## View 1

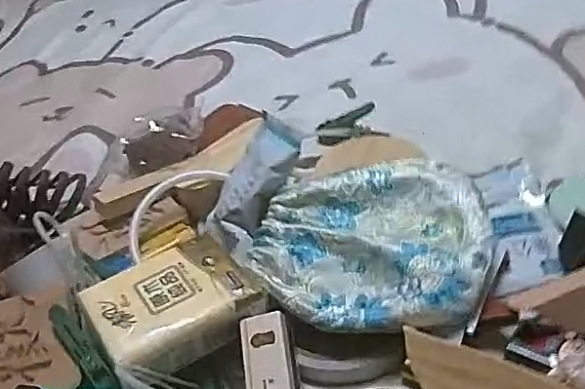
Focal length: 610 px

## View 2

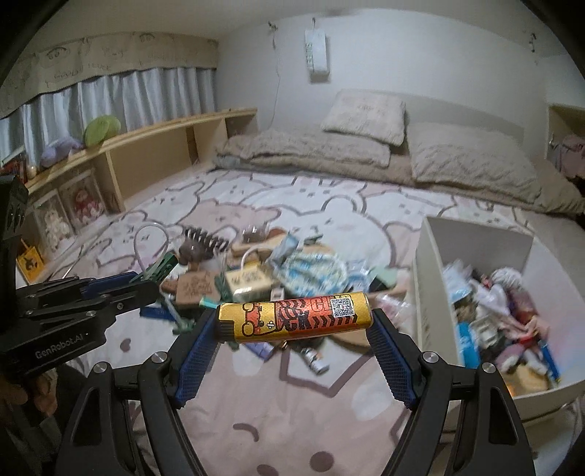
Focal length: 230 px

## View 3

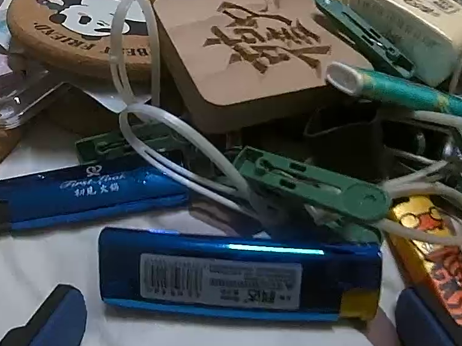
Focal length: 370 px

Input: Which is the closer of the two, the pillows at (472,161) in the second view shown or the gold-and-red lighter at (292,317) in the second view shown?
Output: The gold-and-red lighter, I think.
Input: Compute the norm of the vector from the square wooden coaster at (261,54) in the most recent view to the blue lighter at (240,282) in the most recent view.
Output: roughly 81 mm
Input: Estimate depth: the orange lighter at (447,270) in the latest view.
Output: Approximately 102 mm.
